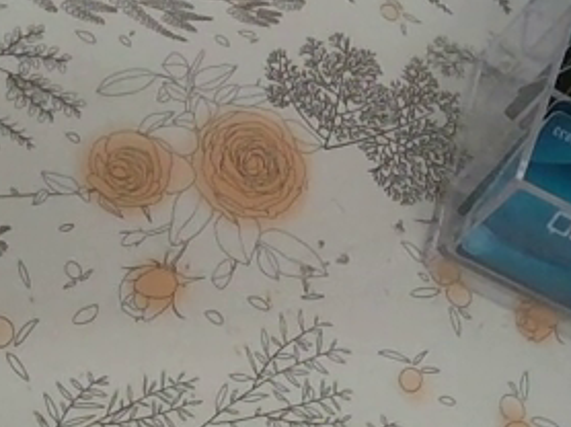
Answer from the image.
- Tell me the distance from the camera to the spot at (17, 257). In mm, please. Just the number.
= 235
- How far is the spot at (97, 154) from me, looking through this camera, in mm? Just the number.
= 254
- What's the z-distance of the spot at (483, 278) from the camera, in mm? Just the number.
= 294
- Find the distance between the spot at (518, 329) and the camera. In mm, please. Just the number.
= 294
- Looking at this photo, what's the depth of the spot at (206, 107), in mm? Just the number.
= 274
- Along the viewing direction, how far away is the spot at (93, 15), in mm? Just the number.
= 269
- Estimate the camera's range to the spot at (356, 64). In mm, please. Just the number.
= 303
